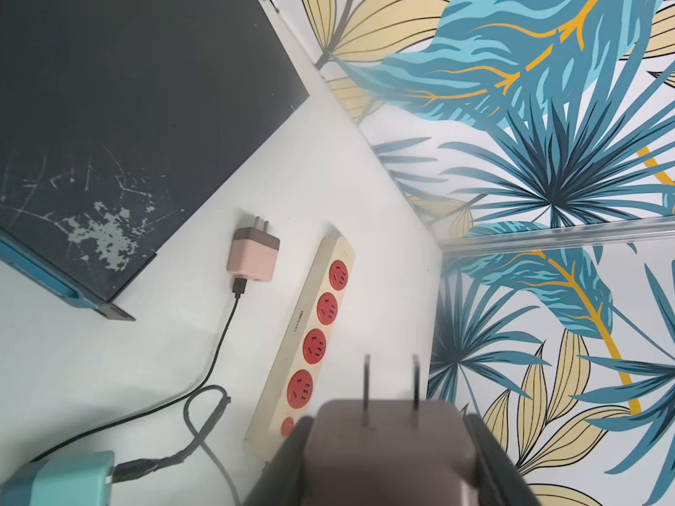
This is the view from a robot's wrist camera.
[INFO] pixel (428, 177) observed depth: 25 in
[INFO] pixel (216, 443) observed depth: 13 in
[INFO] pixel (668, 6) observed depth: 12 in
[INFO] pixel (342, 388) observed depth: 19 in
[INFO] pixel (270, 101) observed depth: 14 in
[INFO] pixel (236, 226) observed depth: 14 in
